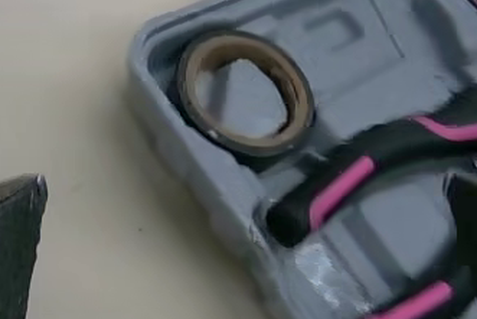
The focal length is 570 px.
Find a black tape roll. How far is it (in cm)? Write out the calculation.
Location: (212, 51)
Opposite edges: (183, 52), (306, 135)
Apparent size = sqrt((306 - 183)^2 + (135 - 52)^2) = 148 px
True size ≈ 4.4 cm
Distance = focal length * true size / apparent size = 570 * 4.4 / 148 = 16.9 cm
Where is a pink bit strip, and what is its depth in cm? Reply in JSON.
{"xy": [397, 318], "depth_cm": 14.9}
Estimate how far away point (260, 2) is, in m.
0.18
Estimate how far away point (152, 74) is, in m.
0.17
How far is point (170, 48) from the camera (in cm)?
17.0
